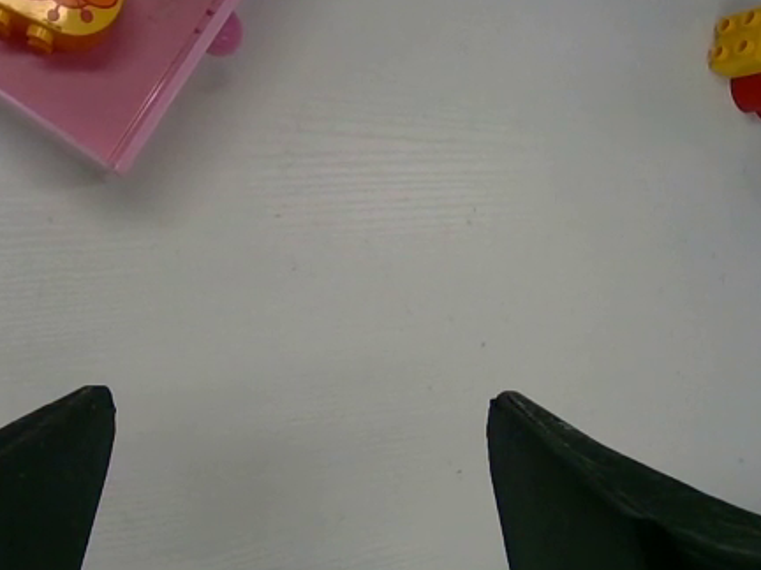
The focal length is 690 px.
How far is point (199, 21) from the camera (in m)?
0.299
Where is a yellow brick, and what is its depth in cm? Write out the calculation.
Location: (747, 46)
Endpoints: (749, 11), (749, 74)
Size in the image = 74 - 11 = 63 px
Physical size ≈ 3.5 cm
Depth = focal length · physical size / size in the image = 690 · 3.5 / 63 = 38.3 cm
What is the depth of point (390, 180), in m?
0.348
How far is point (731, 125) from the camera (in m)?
0.423
